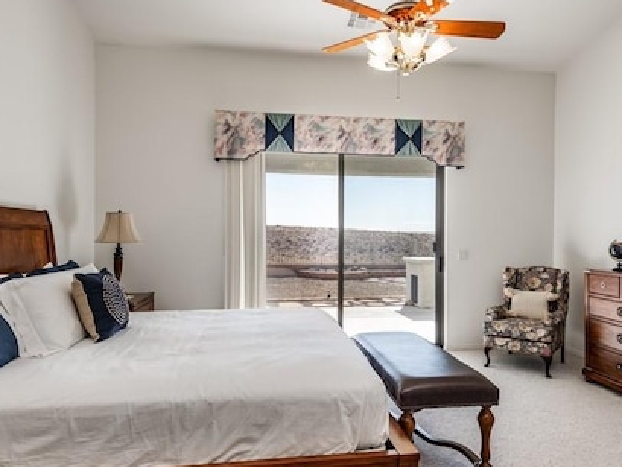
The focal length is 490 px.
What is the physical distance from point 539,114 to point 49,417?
5.30 m

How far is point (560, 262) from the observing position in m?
5.09

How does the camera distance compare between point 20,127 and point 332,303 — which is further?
point 332,303

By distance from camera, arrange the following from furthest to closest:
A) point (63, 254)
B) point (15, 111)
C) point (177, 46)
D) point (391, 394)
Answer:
1. point (177, 46)
2. point (63, 254)
3. point (15, 111)
4. point (391, 394)

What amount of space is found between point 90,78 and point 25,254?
2229mm

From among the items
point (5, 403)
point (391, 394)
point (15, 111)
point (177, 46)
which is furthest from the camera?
point (177, 46)

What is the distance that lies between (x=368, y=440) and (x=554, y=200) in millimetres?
4405

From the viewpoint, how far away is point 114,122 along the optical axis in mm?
4953

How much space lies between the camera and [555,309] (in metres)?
4.42

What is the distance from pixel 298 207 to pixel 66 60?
2352mm

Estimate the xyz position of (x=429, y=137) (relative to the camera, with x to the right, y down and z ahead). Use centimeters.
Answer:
(127, -101, 509)

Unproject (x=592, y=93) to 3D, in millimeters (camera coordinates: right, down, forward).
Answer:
(2802, -1392, 4616)

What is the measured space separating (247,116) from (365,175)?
53.6 inches

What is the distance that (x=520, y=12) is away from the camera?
412cm

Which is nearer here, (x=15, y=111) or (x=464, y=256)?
(x=15, y=111)

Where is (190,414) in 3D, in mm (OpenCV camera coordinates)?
(-417, 641, 1749)

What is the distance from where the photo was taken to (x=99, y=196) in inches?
195

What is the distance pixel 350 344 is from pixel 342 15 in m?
3.06

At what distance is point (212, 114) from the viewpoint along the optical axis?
5027 mm

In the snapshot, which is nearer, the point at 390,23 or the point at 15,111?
the point at 390,23

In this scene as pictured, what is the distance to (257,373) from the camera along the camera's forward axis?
6.24ft

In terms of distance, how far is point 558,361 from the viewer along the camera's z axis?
15.1 ft

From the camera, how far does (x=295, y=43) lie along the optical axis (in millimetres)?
4828
